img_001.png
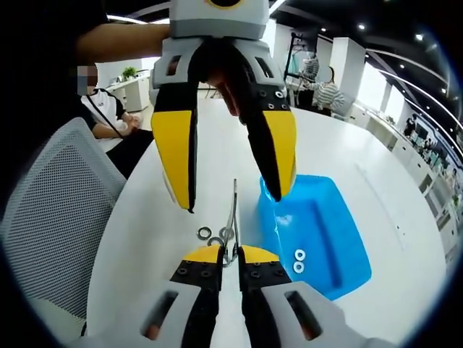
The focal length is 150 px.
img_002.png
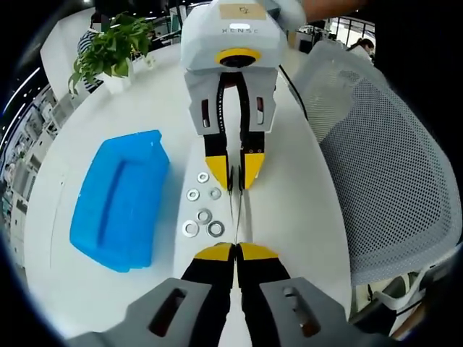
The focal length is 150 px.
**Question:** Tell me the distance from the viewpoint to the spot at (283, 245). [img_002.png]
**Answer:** about 5.7in

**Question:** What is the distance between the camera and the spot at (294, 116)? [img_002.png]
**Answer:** about 10.1in

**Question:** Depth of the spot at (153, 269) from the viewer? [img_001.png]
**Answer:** about 5.5in

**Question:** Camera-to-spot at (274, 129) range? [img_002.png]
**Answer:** about 9.4in

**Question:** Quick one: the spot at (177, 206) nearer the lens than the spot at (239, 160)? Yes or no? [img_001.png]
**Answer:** yes

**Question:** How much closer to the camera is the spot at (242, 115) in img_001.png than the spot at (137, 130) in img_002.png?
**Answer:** 6.5in

